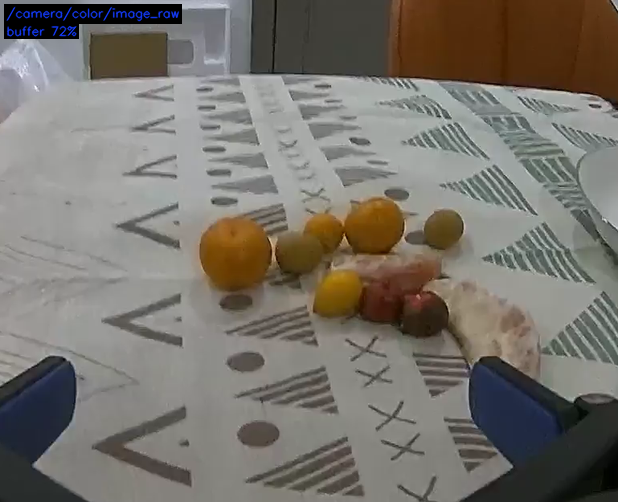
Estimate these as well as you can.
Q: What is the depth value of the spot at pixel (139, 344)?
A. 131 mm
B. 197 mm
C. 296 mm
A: C
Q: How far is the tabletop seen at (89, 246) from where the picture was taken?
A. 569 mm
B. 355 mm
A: B
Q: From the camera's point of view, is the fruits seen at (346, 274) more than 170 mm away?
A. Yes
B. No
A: A
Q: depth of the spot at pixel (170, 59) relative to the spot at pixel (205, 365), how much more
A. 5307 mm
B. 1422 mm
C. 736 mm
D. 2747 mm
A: B
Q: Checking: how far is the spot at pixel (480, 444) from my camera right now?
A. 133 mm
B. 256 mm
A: B
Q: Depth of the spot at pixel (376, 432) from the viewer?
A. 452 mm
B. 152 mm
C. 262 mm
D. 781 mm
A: C
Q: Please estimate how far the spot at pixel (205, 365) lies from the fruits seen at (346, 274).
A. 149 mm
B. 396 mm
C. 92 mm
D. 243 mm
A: C
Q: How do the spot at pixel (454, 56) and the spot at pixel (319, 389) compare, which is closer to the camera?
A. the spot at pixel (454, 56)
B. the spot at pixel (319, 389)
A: B
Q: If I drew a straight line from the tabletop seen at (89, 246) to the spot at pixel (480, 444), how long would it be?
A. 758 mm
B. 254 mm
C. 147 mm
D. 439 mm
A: B
